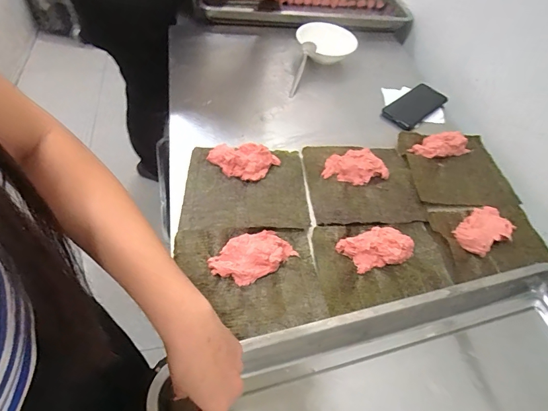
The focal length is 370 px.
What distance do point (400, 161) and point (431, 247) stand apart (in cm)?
18.8

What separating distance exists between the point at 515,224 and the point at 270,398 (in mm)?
499

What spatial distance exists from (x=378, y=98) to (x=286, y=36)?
274 mm

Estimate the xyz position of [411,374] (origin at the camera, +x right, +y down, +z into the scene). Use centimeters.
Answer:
(17.4, 21.3, 46.4)

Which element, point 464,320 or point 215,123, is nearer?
point 464,320

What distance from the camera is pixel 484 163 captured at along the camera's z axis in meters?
0.703

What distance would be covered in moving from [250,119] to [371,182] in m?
0.275

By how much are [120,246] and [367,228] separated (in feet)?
1.230

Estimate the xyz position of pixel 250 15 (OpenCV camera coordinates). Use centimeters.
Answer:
(-5.4, -45.1, 89.1)

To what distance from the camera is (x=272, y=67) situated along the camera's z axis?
864 millimetres

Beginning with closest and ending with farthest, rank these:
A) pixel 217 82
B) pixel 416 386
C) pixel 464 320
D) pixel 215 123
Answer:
pixel 416 386 → pixel 464 320 → pixel 215 123 → pixel 217 82

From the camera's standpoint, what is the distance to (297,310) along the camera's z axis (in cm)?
49.9

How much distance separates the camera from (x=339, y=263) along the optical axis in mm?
540

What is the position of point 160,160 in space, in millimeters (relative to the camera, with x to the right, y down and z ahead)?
(-317, -126, 1070)

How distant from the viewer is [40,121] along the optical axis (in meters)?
0.320

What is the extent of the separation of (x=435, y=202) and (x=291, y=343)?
1.196 feet

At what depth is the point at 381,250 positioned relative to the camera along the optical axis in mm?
545

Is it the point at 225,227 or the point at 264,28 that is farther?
the point at 264,28

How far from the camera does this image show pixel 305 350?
0.438 m

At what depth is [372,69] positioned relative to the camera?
0.896 metres

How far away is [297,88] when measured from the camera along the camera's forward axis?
79.2 centimetres

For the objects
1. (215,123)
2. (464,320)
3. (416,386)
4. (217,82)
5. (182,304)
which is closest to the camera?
(182,304)

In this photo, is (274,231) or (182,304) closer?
(182,304)
